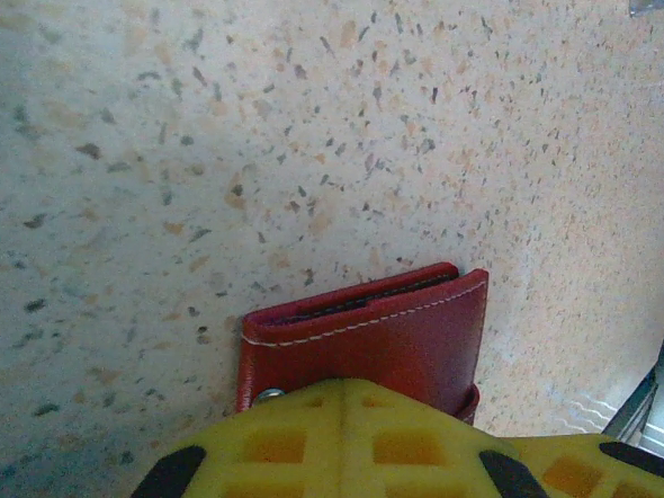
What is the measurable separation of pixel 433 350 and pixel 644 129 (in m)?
0.21

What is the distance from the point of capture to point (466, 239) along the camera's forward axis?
131 mm

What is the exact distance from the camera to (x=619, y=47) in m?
0.18

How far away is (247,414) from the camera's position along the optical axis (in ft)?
0.24

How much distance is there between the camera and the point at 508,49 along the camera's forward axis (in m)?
0.12

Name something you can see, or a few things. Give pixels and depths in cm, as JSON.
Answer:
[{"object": "smooth speckled table", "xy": [199, 140], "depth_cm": 6.7}]

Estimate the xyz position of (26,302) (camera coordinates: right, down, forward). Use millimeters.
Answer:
(-40, 7, 57)

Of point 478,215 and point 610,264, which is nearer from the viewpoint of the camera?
point 478,215

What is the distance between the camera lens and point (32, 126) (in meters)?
0.05

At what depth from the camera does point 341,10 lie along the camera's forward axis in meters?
0.08

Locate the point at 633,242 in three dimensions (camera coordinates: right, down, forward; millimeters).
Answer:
(199, -4, 286)

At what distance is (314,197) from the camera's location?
8.6 cm

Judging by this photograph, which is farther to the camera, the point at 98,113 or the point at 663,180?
the point at 663,180

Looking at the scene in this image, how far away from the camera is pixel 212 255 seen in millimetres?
74

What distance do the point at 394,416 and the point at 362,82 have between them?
62 mm

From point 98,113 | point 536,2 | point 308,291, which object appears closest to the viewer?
point 98,113

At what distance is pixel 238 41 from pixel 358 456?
0.06m

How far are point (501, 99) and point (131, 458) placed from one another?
0.408ft
